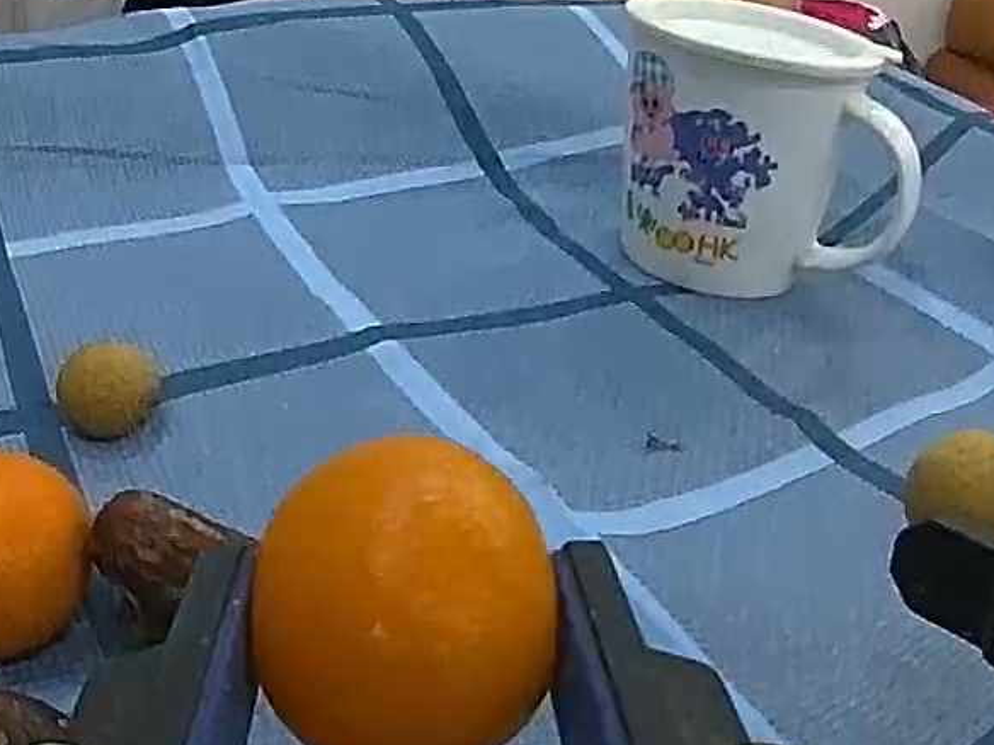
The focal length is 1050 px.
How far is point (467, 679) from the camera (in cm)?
10.0
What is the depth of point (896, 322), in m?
0.359
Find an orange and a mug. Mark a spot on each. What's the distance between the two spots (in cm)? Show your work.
Orange: at (405, 570), depth: about 10.2 cm
Mug: at (746, 94), depth: about 33.5 cm
Gap across the image: about 15.3 cm
Depth gap = 33.5 - 10.2 = 23.3 cm
Distance = sqrt(gap across the image^2 + depth gap^2) = sqrt(15.3^2 + 23.3^2) = 27.9 cm
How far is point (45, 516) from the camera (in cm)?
20.2
